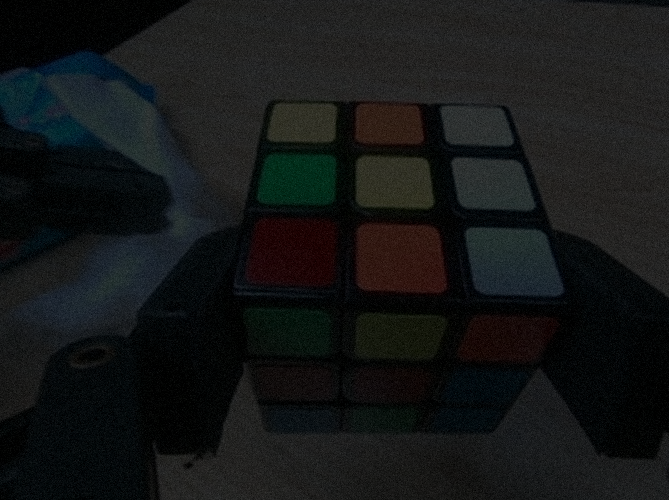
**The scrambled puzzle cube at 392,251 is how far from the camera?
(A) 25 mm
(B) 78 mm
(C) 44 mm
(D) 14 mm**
B

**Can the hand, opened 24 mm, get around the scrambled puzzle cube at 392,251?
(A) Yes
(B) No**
B

